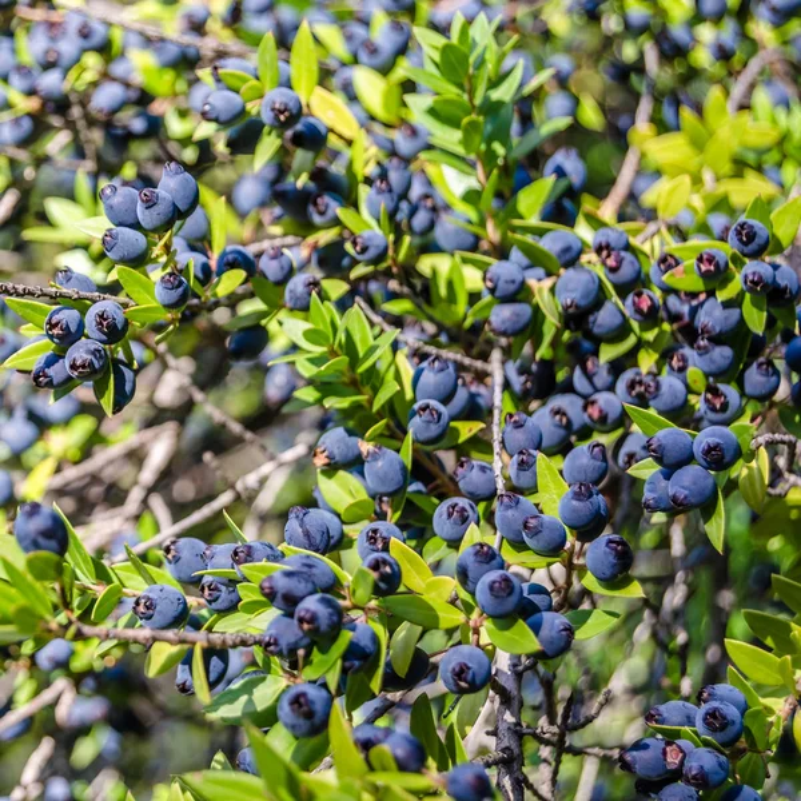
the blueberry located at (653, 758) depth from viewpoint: 23.0 centimeters
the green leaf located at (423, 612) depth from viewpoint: 22.6 centimeters
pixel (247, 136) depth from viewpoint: 29.7 centimeters
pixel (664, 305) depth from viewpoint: 28.0 centimeters
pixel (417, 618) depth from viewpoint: 22.6 centimeters
